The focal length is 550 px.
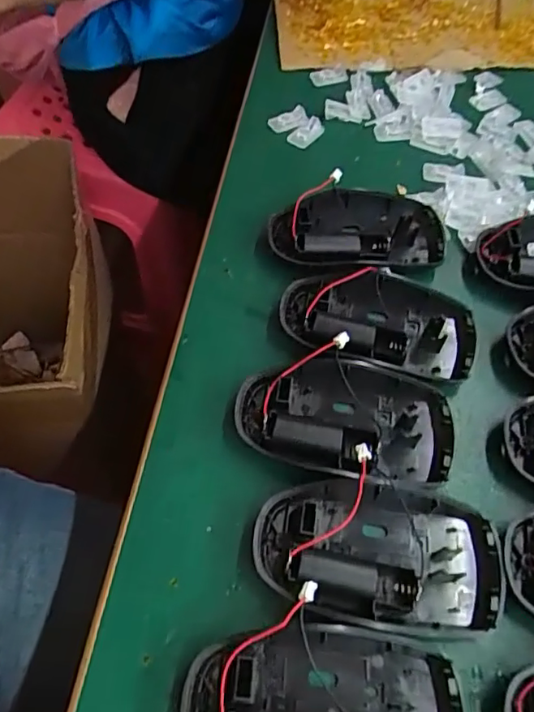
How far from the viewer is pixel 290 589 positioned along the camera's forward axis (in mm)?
226

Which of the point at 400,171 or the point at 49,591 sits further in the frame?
the point at 400,171

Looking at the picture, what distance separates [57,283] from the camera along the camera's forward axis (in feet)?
2.703

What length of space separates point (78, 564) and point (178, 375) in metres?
0.193

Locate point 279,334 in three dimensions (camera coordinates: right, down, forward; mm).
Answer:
(7, -12, 301)

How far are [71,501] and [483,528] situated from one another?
297 mm

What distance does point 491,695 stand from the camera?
0.224 m

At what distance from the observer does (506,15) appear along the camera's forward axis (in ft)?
1.626

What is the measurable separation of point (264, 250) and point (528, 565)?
21.4 cm

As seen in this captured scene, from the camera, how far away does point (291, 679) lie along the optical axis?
0.220m

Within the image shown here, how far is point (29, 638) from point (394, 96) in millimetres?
449

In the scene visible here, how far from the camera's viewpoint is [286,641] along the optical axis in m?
0.225

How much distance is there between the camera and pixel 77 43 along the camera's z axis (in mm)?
625

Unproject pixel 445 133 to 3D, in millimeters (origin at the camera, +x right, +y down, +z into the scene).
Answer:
(128, -160, 395)

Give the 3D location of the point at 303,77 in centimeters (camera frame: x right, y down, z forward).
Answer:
(2.8, -22.0, 43.5)

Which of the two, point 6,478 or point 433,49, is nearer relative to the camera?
point 6,478

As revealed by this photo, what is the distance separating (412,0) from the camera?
0.494 meters

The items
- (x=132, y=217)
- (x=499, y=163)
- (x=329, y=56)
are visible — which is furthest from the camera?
(x=132, y=217)

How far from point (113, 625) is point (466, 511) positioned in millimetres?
162

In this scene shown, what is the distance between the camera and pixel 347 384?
27.7 centimetres

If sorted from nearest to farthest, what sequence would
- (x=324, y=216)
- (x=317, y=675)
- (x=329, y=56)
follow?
(x=317, y=675) < (x=324, y=216) < (x=329, y=56)

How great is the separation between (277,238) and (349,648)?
0.218m

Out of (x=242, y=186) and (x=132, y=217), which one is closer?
(x=242, y=186)
